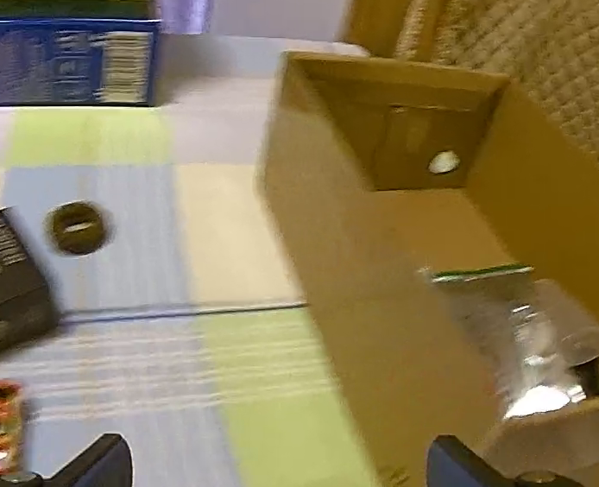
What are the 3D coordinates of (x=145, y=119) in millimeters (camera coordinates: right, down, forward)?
(-146, -120, 598)

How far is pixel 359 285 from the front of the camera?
36.8 centimetres

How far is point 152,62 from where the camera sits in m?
0.586

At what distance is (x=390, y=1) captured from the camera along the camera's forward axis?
2.696 ft

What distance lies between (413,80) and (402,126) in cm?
4.4

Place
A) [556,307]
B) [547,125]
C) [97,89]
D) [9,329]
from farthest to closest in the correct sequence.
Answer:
[97,89] > [547,125] > [556,307] > [9,329]

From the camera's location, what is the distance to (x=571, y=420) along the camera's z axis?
0.257 m

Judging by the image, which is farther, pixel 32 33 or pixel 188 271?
pixel 32 33

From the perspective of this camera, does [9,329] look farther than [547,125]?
No

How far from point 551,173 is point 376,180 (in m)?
0.158

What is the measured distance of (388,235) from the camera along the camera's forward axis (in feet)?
1.079

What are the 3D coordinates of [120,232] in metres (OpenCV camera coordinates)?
(-0.135, -0.009, 0.474)

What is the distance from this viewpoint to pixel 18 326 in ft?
1.190

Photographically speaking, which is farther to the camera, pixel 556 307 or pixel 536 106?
pixel 536 106

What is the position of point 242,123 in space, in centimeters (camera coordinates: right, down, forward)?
(-5.6, -12.0, 63.2)

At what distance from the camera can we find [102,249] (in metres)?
0.457

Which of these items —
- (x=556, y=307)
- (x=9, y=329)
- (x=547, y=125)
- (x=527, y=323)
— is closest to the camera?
(x=9, y=329)

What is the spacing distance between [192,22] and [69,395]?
1.392 m

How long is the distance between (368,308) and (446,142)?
0.269 meters

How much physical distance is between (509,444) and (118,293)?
28.1cm

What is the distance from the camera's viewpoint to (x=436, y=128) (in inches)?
21.98

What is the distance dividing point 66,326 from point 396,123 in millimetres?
313

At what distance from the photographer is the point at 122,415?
35.7 centimetres
